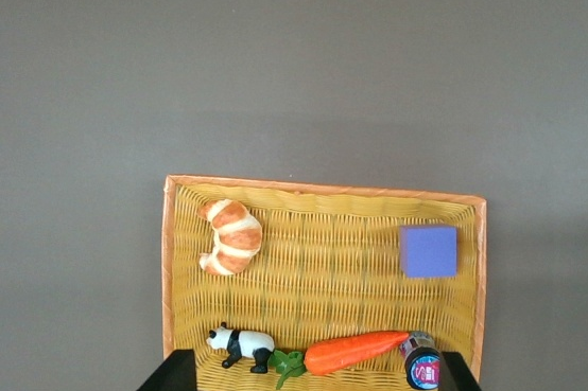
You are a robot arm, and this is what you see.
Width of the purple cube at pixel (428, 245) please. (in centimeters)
6.6
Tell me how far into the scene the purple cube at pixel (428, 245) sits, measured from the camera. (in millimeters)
495
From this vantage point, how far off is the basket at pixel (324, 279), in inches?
22.1
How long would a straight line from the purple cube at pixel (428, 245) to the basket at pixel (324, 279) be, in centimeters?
15.3
